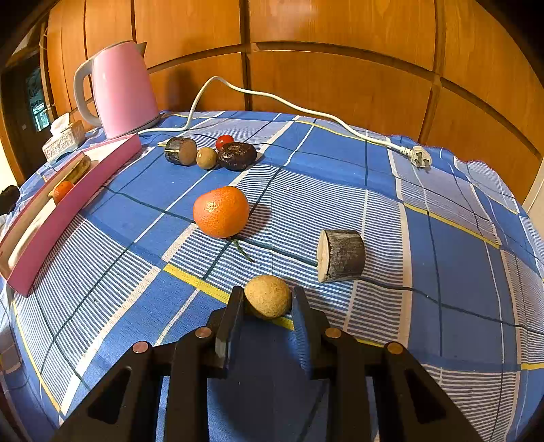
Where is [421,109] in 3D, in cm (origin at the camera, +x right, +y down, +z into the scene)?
(29.4, -24.5, 26.3)

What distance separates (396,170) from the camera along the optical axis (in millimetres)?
232

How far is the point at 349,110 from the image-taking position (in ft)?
1.098

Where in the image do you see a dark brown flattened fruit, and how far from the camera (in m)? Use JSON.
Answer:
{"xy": [237, 155], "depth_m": 0.215}

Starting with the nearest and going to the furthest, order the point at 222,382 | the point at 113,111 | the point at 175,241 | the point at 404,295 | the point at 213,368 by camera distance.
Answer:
1. the point at 213,368
2. the point at 222,382
3. the point at 404,295
4. the point at 175,241
5. the point at 113,111

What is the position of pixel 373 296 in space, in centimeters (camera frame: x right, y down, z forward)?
(6.9, 3.9, 12.1)

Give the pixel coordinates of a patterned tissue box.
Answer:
(65, 138)

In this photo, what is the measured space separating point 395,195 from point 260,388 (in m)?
0.216

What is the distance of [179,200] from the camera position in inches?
7.51

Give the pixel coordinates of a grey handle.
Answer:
(80, 93)

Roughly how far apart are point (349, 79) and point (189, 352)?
446mm

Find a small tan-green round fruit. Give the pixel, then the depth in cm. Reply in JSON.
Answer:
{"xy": [206, 157], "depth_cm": 21.8}

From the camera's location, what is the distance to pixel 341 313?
0.115 meters

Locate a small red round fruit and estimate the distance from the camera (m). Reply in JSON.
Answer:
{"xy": [224, 140], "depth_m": 0.241}

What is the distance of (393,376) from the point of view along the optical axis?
0.050 m

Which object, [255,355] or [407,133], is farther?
[407,133]

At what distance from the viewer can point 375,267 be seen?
0.136m

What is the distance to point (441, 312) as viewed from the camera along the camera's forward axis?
0.106 metres

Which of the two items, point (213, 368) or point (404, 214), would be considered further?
point (404, 214)

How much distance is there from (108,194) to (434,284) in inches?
13.75

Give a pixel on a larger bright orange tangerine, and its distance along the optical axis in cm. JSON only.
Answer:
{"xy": [222, 211], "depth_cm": 13.5}

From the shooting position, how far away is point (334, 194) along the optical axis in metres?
0.192

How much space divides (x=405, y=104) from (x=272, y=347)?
440 mm
